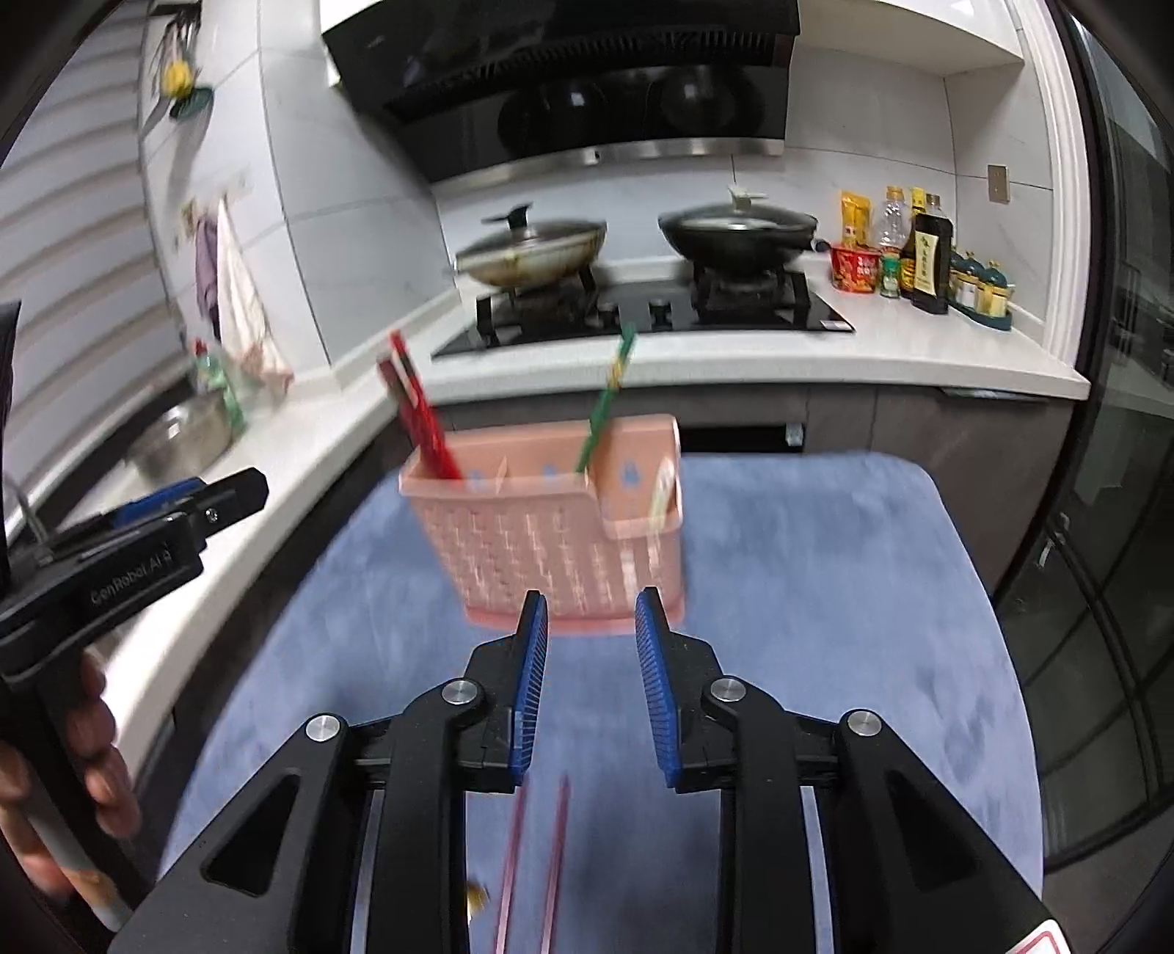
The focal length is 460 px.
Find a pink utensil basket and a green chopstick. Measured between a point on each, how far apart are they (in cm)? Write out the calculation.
Pink utensil basket: pixel (558, 544), depth: about 29.2 cm
Green chopstick: pixel (606, 404), depth: about 29.0 cm
Difference in the image plane: about 9.5 cm
Depth difference = 29.2 - 29.0 = 0.2 cm
Total distance = sqrt(difference in the image plane^2 + depth difference^2) = sqrt(9.5^2 + 0.2^2) = 9.5 cm
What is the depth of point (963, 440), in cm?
59.7
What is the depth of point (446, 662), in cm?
34.2
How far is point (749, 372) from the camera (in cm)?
60.8
